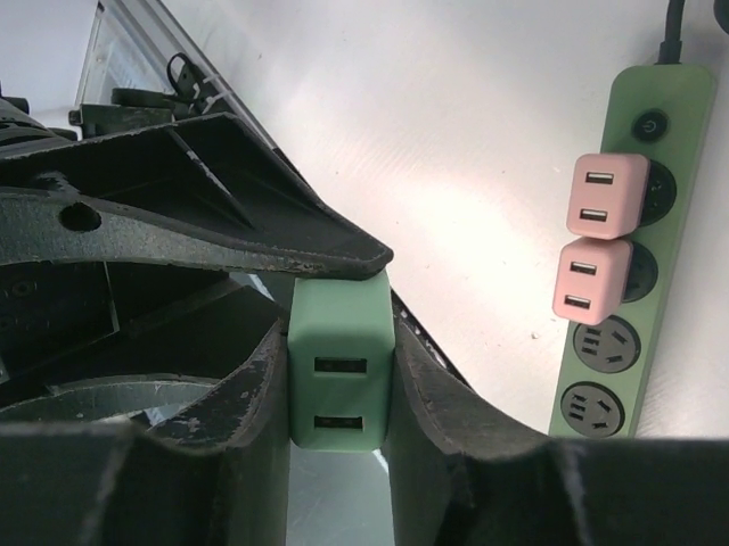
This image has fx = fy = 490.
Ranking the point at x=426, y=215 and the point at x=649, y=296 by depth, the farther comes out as the point at x=426, y=215.
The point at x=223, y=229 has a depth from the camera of 5.3 in.
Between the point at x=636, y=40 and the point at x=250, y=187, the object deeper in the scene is the point at x=636, y=40.
